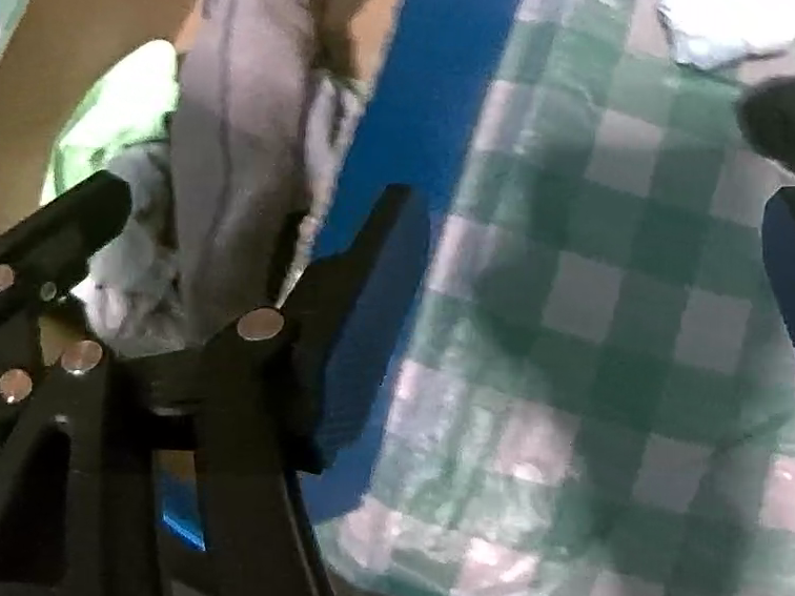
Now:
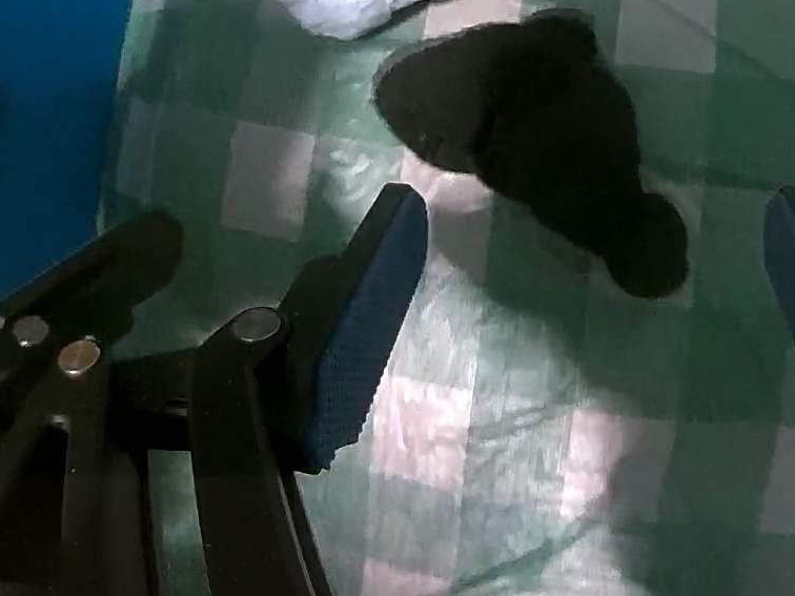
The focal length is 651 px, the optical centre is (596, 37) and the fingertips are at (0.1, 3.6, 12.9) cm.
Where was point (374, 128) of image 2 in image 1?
[719, 130]
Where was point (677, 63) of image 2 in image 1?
out of view
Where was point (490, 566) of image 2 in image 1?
[743, 433]
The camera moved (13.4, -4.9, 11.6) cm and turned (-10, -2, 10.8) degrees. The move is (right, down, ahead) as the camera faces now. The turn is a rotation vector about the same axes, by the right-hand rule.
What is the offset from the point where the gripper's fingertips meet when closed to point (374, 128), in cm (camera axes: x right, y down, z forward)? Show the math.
Match in image 1: (719, 130)
Lens distortion: small
With the camera's turn undone = (719, 130) rotated by (10, 2, -10.8) degrees = (746, -10)
Disparity in x = 746 - 374 = 372 px
Pixels from centre = 746 - 596 = 150 px
Depth = (focal length * move right - pixels from centre * move ahead) / disparity = (651 * 13.4 - 150 * 11.6) / 372 = (8723.4 - 1740) / 372 = 6983.4 / 372 = 18.8 cm
Right of the camera ≈ -6.7 cm
Down from the camera ≈ 2.8 cm
From the fingertips = (right, down, depth) - fingertips = (-6.7, 2.8, 18.8) - (0.1, 3.6, 12.9) = (-6.8, -0.8, 5.9) cm
Between the fingers? no
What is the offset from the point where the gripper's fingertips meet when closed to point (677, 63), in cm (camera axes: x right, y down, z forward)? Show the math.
Match in image 1: out of view, so can't triangulate
Depth ≈ 18.7 cm
Right of the camera = (x - centre x) * depth / focal length = (677 - 596) * 18.7 / 651 = 2.3 cm
Down from the camera = (y - centre y) * depth / focal length = (63 - 37) * 18.7 / 651 = 0.7 cm
From the fingertips = (right, down, depth) - fingertips = (2.3, 0.7, 18.7) - (0.1, 3.6, 12.9) = (2.2, -2.9, 5.8) cm
Between the fingers? no
